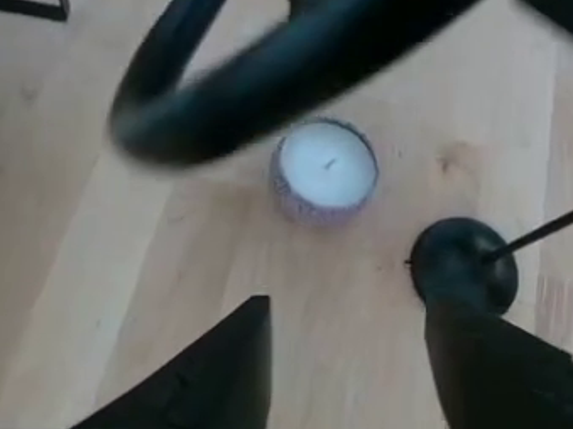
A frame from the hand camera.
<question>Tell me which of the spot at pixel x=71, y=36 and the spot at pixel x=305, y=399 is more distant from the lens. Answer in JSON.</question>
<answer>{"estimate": "spot at pixel x=71, y=36"}</answer>
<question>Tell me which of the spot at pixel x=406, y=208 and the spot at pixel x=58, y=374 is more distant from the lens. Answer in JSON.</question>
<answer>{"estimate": "spot at pixel x=406, y=208"}</answer>
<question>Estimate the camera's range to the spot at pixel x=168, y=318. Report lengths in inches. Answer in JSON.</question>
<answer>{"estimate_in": 11.8}</answer>
